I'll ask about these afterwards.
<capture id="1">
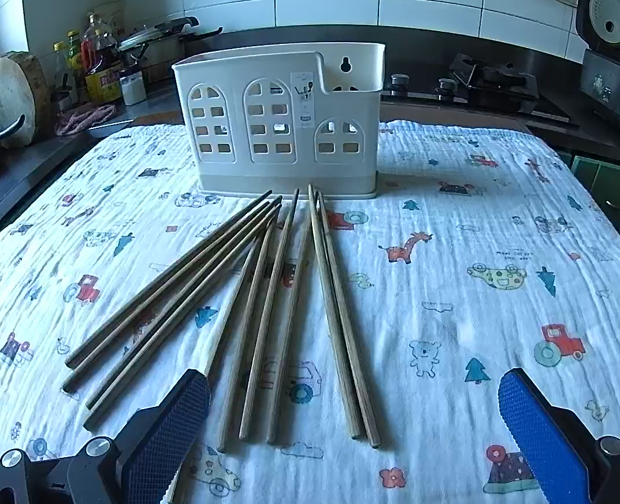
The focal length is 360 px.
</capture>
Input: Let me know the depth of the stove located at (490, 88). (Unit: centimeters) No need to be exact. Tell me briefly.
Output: It's about 74cm away.
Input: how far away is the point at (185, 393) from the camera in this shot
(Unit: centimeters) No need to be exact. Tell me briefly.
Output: It's 9cm away.
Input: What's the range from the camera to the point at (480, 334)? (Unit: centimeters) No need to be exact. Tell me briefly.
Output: Its depth is about 21cm.
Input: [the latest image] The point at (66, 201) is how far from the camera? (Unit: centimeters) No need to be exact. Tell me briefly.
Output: Estimated at 41cm.
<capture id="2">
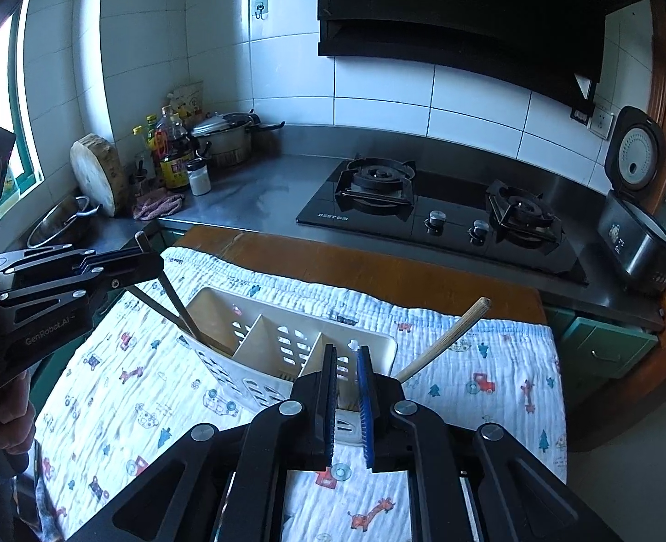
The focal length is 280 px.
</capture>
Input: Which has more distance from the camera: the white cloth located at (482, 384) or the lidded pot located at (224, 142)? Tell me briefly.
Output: The lidded pot sits farther back.
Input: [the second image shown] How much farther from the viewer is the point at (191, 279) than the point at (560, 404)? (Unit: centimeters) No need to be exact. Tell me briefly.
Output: About 21cm further away.
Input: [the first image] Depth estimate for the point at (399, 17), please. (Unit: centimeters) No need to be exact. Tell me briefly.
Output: 92cm, roughly.
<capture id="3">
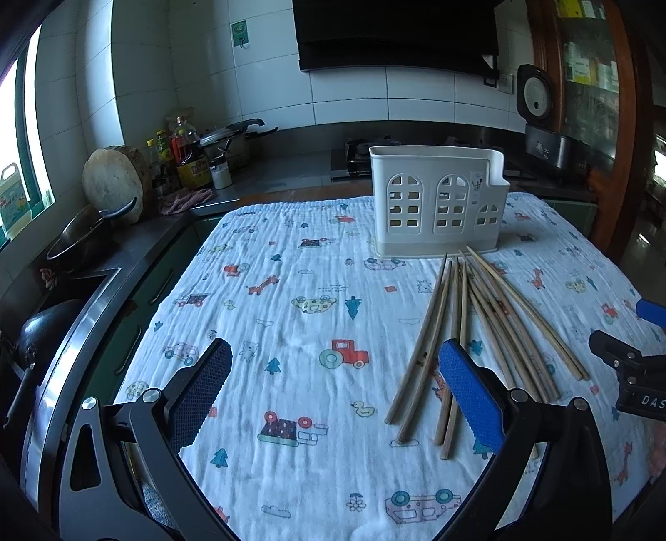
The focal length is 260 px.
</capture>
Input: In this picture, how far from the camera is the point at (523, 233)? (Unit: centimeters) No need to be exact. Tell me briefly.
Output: 37cm or so.
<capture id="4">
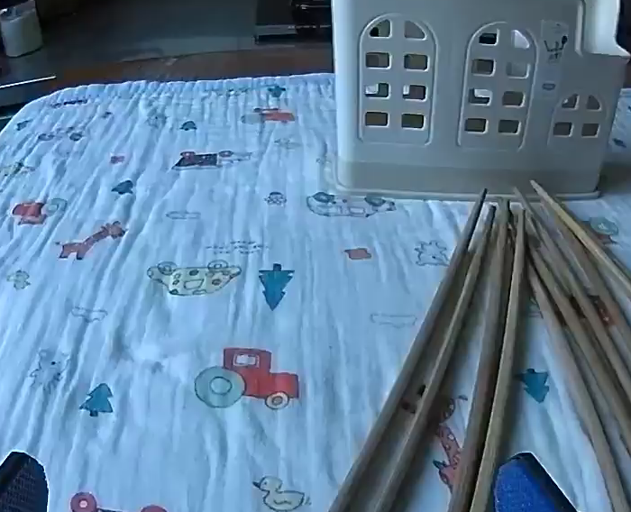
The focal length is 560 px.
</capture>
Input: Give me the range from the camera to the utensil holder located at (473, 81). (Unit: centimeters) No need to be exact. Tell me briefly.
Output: It's roughly 31cm from the lens.
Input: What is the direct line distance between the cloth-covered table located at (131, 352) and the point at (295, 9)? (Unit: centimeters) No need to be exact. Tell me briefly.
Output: It comes to 70cm.
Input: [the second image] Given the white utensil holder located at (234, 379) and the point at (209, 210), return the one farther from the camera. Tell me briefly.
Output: The point at (209, 210) is further away.
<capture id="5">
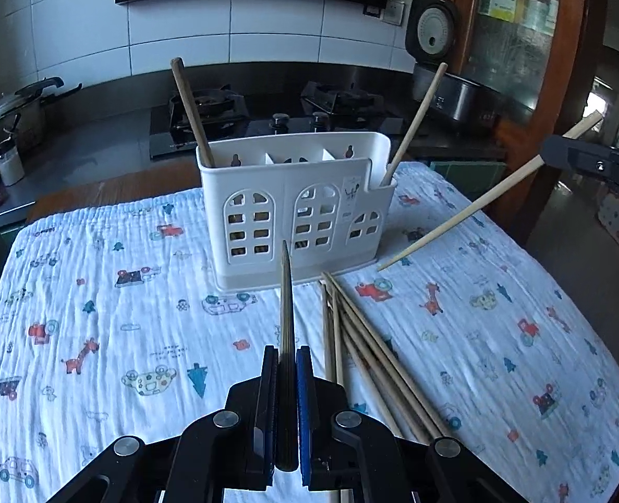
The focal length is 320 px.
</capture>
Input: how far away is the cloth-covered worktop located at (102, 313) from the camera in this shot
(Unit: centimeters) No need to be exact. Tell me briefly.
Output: Looks like 28cm.
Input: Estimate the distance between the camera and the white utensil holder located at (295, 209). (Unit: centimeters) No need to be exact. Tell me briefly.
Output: Maybe 28cm.
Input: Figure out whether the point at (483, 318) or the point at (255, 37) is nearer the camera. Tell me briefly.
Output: The point at (483, 318).
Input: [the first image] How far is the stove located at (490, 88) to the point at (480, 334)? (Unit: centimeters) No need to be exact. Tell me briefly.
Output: Around 78cm, point to point.
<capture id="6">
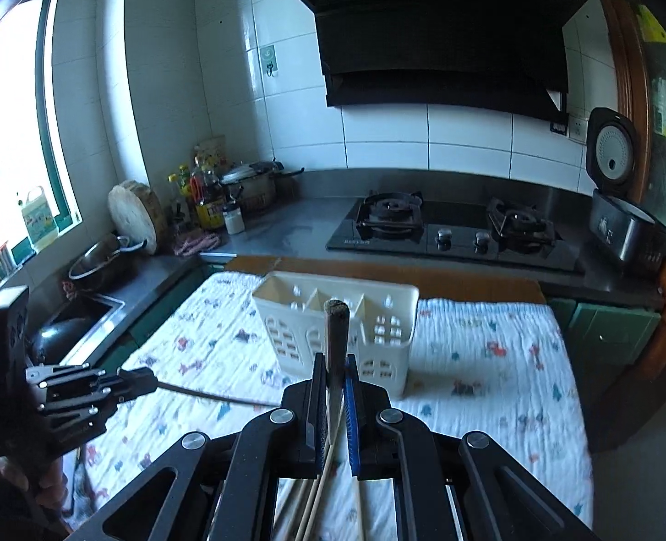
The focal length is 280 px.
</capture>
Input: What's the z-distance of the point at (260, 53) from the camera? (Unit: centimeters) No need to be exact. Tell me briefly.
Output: About 91cm from the camera.
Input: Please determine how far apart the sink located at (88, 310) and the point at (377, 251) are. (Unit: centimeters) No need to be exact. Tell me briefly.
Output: My estimate is 92cm.
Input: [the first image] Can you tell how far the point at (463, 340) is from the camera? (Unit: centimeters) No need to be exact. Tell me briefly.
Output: Depth: 21cm.
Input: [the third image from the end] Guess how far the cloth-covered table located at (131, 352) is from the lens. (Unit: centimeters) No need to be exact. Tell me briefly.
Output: Somewhere near 25cm.
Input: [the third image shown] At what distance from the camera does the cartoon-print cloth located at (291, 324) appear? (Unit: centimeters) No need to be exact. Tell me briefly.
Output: 27cm.
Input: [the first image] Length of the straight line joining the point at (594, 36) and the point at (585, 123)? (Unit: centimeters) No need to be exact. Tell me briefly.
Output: It comes to 35cm.
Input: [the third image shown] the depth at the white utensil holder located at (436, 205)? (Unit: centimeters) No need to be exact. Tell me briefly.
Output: It's 30cm away.
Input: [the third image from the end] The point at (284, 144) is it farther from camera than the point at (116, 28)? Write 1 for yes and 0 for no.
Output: 0
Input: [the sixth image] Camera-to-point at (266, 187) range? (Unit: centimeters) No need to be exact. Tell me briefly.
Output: 108cm.
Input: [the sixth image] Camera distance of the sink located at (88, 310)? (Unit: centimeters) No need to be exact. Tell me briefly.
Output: The camera is 65cm from the sink located at (88, 310).
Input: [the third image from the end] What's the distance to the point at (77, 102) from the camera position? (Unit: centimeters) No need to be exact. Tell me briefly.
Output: 51cm.
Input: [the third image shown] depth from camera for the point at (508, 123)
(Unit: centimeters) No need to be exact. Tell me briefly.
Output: Close to 93cm.
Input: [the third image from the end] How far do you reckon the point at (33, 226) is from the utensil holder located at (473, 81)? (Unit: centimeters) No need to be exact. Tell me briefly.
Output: Best guess: 30cm.
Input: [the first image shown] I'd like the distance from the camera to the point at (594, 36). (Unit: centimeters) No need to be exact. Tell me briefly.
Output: It's about 65cm away.
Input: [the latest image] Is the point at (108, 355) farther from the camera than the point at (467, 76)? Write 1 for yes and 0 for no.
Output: 0
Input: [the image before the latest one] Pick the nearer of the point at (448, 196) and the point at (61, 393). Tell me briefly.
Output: The point at (61, 393) is in front.
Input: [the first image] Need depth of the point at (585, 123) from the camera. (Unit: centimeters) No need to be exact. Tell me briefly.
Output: Its depth is about 64cm.
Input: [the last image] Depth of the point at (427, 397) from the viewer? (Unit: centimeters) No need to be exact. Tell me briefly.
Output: Around 33cm.
